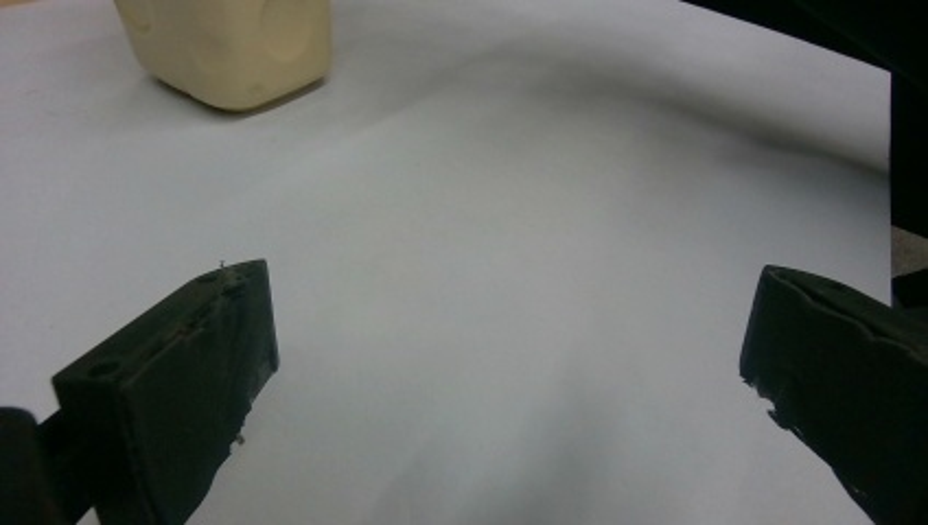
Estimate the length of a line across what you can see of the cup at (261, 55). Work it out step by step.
Real size ≈ 9.7 cm
Edge pixels: (136, 55), (331, 55)
Size in pixels = 331 - 136 = 195 px
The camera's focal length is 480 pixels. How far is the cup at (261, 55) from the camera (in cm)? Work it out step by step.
Depth = focal length * real size / size in pixels = 480 * 9.7 / 195 = 23.9 cm
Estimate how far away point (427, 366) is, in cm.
15.8
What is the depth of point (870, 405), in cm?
6.4
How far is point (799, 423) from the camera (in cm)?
7.5
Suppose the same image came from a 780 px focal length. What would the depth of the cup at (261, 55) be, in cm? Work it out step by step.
Depth = focal length * real size / size in pixels = 780 * 9.7 / 195 = 38.8 cm
